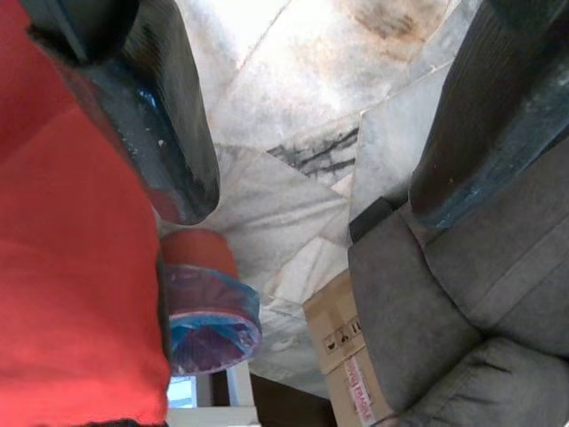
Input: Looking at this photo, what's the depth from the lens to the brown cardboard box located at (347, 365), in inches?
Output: approx. 39.5 in
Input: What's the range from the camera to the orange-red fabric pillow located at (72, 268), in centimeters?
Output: approx. 28.1 cm
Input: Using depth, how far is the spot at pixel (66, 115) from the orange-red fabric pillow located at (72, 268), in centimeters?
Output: approx. 16.7 cm
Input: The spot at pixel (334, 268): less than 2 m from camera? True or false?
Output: true
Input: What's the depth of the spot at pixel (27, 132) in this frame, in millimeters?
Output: approx. 314 mm
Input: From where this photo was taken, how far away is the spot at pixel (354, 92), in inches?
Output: approx. 27.8 in
